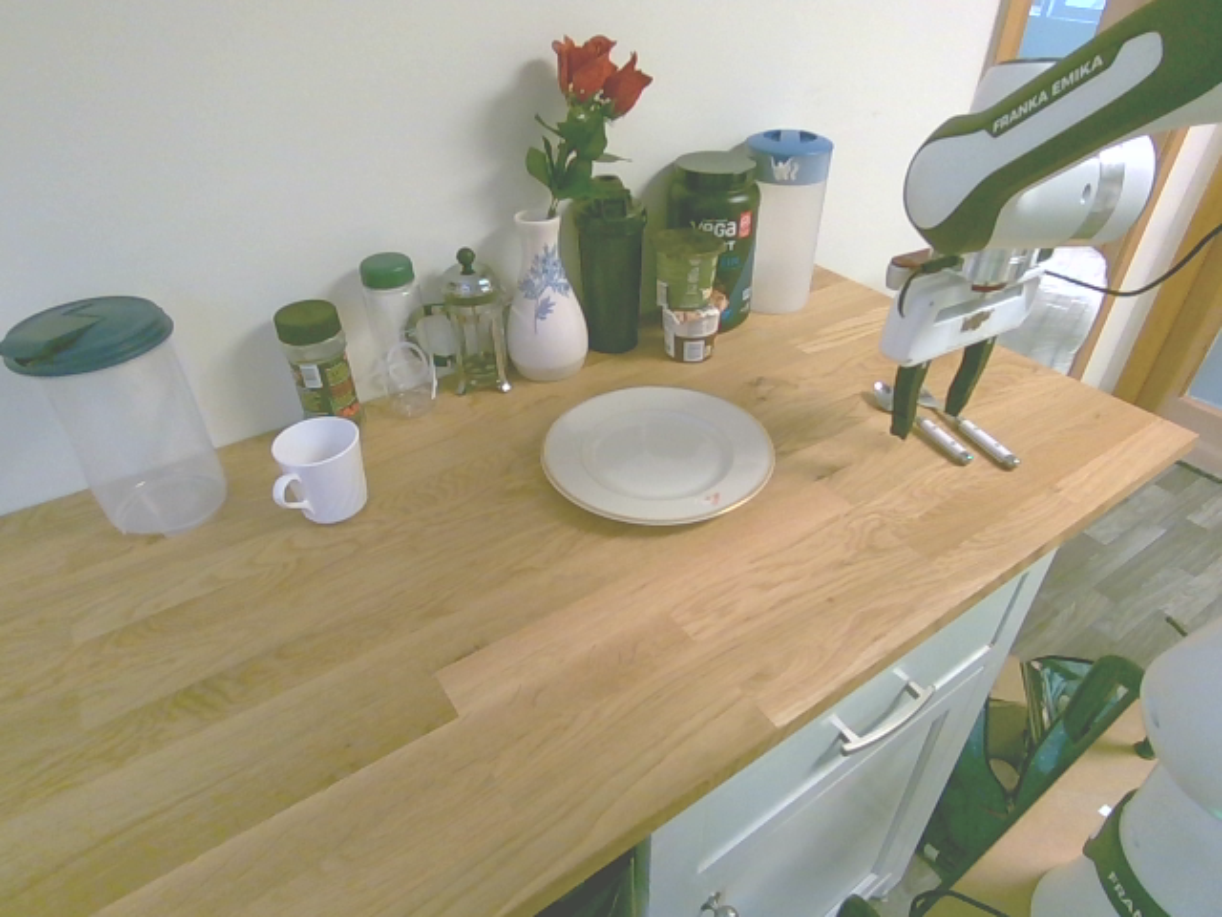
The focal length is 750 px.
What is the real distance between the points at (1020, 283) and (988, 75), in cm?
21.2
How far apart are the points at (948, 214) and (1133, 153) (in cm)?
13.6
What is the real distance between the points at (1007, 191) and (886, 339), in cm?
20.3
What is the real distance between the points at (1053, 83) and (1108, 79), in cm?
3.8
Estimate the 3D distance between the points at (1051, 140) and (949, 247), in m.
0.111
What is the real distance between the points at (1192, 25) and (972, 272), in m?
0.295
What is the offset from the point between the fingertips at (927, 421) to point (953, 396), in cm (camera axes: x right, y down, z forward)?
3.3, -2.8, 1.0
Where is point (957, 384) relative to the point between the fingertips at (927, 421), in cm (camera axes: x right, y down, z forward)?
3.4, -3.9, 0.1
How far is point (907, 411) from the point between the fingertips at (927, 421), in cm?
6.2
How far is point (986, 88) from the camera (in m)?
0.617
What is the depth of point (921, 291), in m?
0.668
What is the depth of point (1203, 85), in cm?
39.1
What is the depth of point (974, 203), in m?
0.529
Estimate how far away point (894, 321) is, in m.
0.688
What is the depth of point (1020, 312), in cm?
76.6
